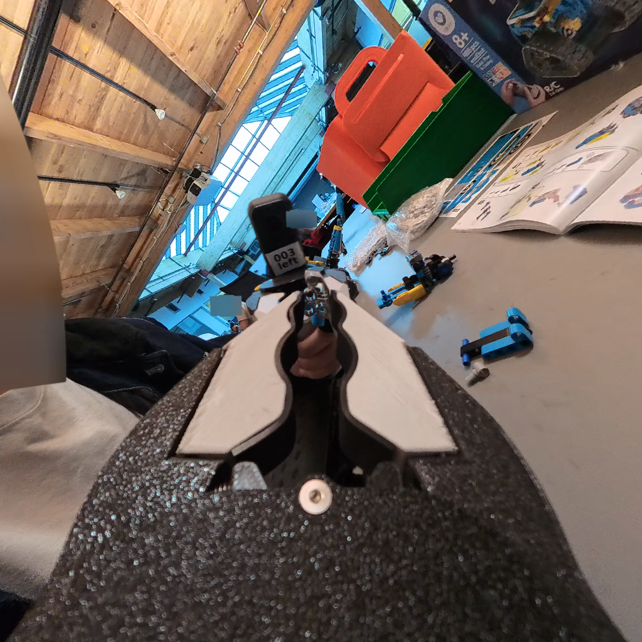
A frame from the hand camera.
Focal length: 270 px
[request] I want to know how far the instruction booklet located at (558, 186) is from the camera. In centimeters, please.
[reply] Depth: 22.6 centimetres.
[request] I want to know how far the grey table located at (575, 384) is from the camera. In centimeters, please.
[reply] Depth: 14.0 centimetres.
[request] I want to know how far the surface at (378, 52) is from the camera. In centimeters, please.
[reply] Depth: 66.6 centimetres.
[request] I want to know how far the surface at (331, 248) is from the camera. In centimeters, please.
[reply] Depth: 58.7 centimetres.
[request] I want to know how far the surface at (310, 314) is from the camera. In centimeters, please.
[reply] Depth: 15.0 centimetres.
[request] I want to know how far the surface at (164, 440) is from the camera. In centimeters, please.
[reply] Depth: 6.5 centimetres.
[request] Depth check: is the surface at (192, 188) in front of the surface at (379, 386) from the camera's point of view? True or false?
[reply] false
